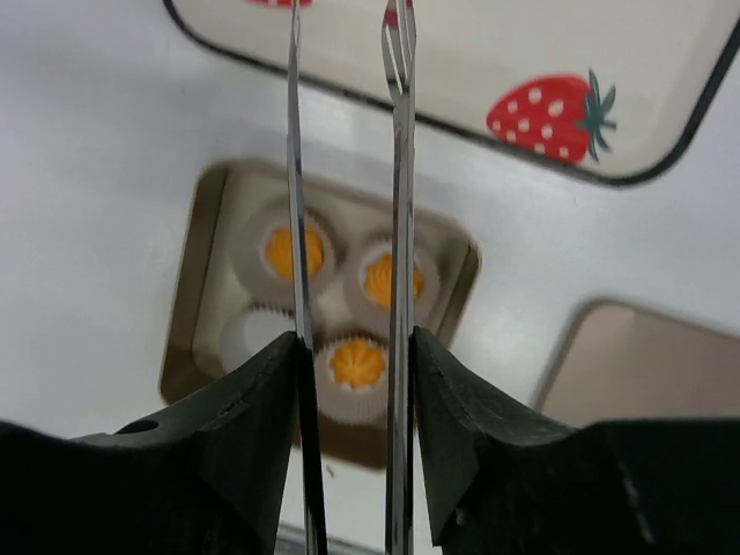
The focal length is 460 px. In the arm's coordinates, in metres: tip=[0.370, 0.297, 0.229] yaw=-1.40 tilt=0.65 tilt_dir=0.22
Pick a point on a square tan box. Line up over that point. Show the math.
Square tan box: at (194, 301)
Going straight down, the gripper lands at: (376, 249)
Error right in the image ≈ -0.136 m
Error up in the image ≈ -0.037 m
Image right, in the arm's axes = (cos(yaw), sin(yaw)) = (cos(-1.40), sin(-1.40)) = (0.170, -0.985)
Image up, in the arm's axes = (-sin(yaw), cos(yaw)) = (0.985, 0.170)
Move = error right * image right + error up * image up = -0.136 * (0.170, -0.985) + (-0.037) * (0.985, 0.170) = (-0.060, 0.128) m
Goal = tip + move = (0.370, 0.297) + (-0.060, 0.128) = (0.310, 0.425) m
Distance to move = sqrt((-0.060)^2 + 0.128^2) = 0.141 m
Lined up already (within 0.02 m)? 0.141 >= 0.02, so no
